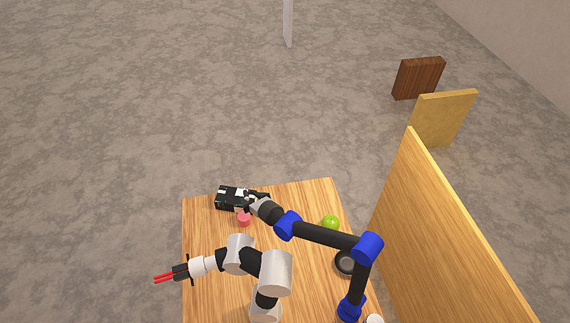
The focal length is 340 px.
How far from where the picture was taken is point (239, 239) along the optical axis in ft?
3.524

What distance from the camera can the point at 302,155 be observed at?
267.3cm

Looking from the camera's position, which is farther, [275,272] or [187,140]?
[187,140]

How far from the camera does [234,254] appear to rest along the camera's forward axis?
103.9 cm

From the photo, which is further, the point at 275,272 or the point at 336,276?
the point at 336,276

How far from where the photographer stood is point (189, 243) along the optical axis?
1.403 m

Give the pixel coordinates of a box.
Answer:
(232, 198)

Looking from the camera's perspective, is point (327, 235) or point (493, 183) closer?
point (327, 235)

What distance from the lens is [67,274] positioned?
2.004m

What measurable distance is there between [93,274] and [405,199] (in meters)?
1.824

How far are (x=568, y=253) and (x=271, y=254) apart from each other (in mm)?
2233

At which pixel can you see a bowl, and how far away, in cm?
(344,262), 135.6 cm

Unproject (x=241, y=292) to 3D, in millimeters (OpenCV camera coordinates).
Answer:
(-163, 493, 1274)

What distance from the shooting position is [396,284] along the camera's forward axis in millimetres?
1840

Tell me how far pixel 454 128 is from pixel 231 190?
1944 millimetres

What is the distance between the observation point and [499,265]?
3.539 feet

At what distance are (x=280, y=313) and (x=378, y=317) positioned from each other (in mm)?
333

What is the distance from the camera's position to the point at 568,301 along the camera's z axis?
6.431 ft

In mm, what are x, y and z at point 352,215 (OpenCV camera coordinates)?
(463, 371, 2315)

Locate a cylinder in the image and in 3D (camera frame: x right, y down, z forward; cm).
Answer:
(244, 219), at (-17.2, 24.3, 143.0)
